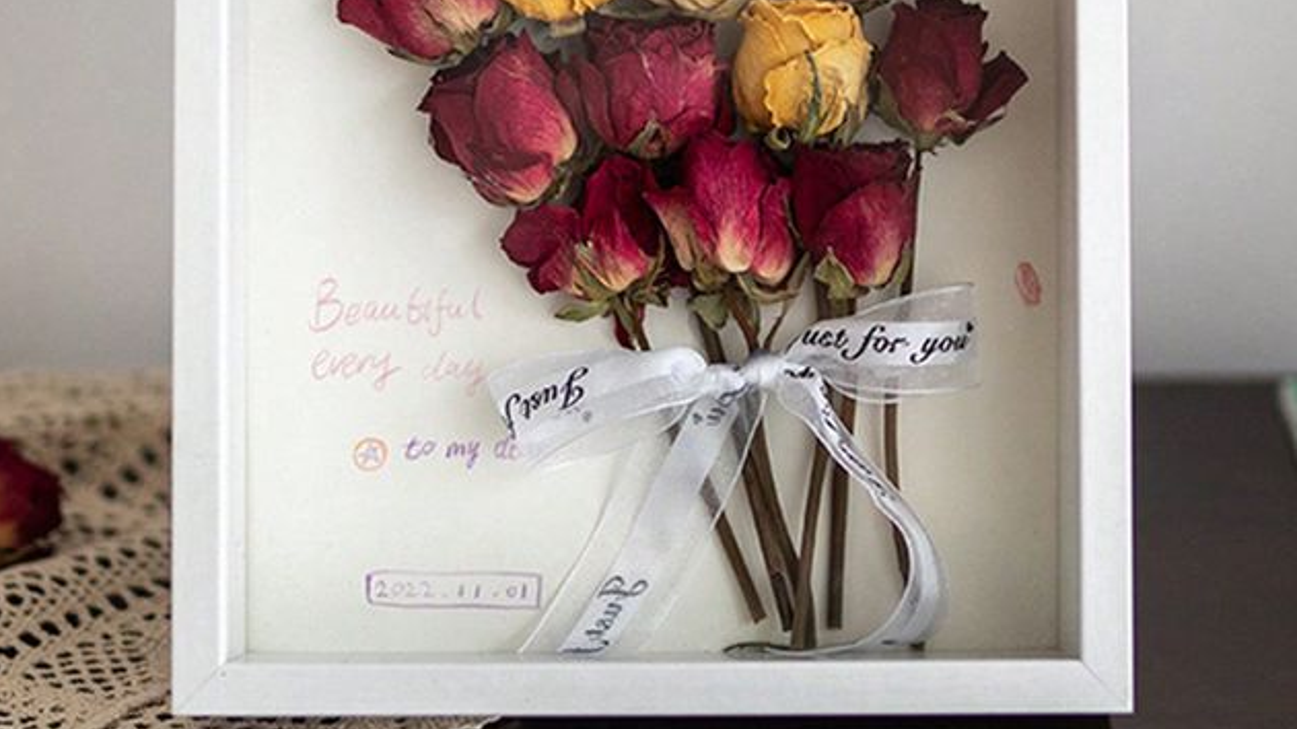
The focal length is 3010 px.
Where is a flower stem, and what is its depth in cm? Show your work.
Pixel: (890, 408)
Opposite edges: (902, 581), (919, 149)
Size in the image = √((919 − 902)² + (581 − 149)²) = 432 px
True size ≈ 10.8 cm
Depth = focal length × true size / size in the image = 3010 × 10.8 / 432 = 75.3 cm
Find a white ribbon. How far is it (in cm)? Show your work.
Pixel: (723, 447)
Opposite edges: (526, 645), (974, 357)
Size in the image = √((974 − 526)² + (645 − 357)²) = 533 px
True size ≈ 13.2 cm
Depth = focal length × true size / size in the image = 3010 × 13.2 / 533 = 74.5 cm
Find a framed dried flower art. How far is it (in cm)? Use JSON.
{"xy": [649, 68], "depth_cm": 74.0}
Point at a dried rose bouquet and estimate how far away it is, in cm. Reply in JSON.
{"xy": [684, 29], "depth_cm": 74.3}
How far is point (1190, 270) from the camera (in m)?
0.997
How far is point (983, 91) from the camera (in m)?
0.747
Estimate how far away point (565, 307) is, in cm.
75.6
